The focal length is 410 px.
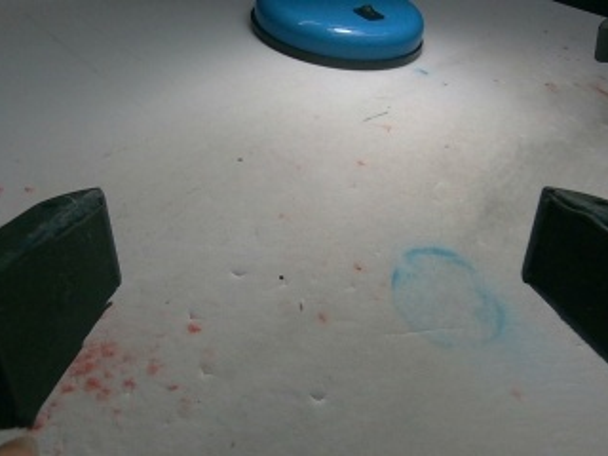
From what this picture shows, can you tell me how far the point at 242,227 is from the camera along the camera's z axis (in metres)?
0.178

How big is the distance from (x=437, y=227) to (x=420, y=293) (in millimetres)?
43

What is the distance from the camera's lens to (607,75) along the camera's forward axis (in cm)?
36.0

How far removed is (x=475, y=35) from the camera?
15.19 inches

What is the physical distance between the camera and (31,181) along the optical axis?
0.180m

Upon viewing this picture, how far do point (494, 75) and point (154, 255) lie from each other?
29.9cm

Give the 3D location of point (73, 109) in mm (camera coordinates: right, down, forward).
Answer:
(-126, -65, 223)

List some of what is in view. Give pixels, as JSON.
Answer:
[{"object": "faint blue ring", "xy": [449, 295]}]

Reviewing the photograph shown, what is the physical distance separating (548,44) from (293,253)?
14.77 inches

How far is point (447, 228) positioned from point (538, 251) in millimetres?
121

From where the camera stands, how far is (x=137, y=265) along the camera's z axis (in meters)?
0.157

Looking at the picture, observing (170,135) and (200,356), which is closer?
(200,356)

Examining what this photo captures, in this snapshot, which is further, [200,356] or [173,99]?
[173,99]

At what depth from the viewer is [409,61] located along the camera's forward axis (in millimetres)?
324

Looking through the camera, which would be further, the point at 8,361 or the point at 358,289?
the point at 358,289

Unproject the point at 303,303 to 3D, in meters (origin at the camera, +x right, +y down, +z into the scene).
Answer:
(0.000, 0.028, 0.156)

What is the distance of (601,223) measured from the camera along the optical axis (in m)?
0.064

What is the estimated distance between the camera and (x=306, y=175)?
0.209 m
